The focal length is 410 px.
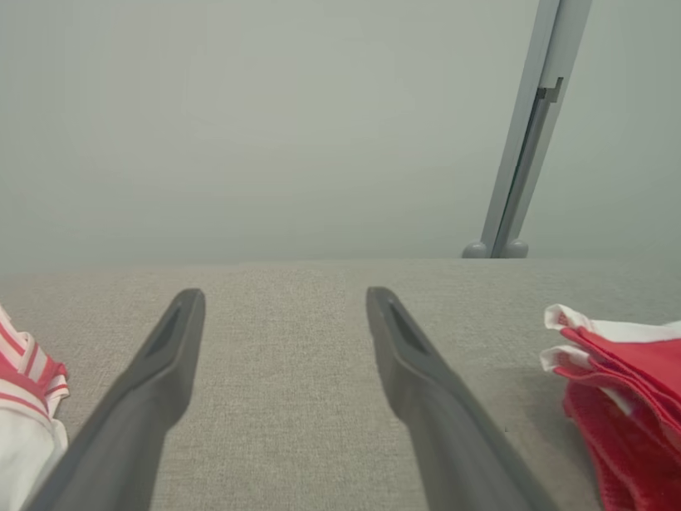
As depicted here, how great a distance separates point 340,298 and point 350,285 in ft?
0.086

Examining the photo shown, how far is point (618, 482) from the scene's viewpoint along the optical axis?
190mm

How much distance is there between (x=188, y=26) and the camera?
52.0 centimetres

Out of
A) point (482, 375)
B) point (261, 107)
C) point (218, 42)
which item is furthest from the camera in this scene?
point (261, 107)

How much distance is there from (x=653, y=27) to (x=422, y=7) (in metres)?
0.331

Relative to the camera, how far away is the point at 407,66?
58.7 cm

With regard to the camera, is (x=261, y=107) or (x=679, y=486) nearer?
(x=679, y=486)

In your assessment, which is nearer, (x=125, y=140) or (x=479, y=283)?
(x=479, y=283)

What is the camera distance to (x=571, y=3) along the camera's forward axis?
58.6 cm

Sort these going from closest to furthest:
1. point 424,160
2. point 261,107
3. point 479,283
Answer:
point 479,283
point 261,107
point 424,160

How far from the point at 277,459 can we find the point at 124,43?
558mm

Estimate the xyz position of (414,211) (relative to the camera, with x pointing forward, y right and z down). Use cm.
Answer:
(69.5, 12.0, -7.1)

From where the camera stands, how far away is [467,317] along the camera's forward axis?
0.321 metres

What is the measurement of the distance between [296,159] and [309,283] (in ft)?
1.038

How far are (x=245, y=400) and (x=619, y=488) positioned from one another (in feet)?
0.615

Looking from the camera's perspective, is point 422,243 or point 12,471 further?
point 422,243

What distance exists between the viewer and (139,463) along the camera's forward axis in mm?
60

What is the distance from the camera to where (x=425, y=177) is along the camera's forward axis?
670 millimetres

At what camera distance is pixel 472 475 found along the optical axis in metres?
0.061

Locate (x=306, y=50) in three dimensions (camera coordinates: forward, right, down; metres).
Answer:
(0.557, -0.046, -0.276)

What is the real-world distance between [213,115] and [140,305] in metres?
0.354

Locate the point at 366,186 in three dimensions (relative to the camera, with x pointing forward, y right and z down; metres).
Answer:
(0.662, 0.040, -0.108)

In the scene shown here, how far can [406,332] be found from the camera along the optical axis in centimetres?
9.2
